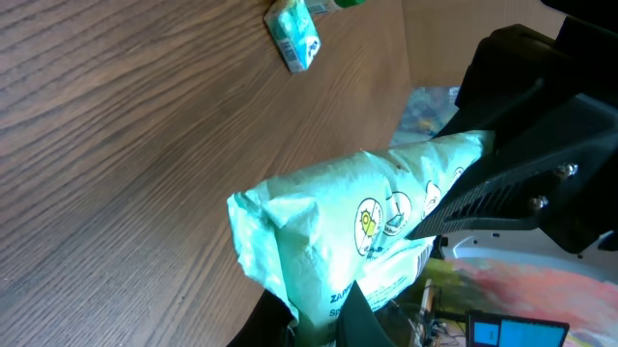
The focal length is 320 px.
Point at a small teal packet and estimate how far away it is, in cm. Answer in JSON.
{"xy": [288, 20], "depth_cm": 33.4}
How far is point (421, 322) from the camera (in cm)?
140.9
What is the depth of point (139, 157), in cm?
23.2
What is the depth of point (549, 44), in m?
0.145
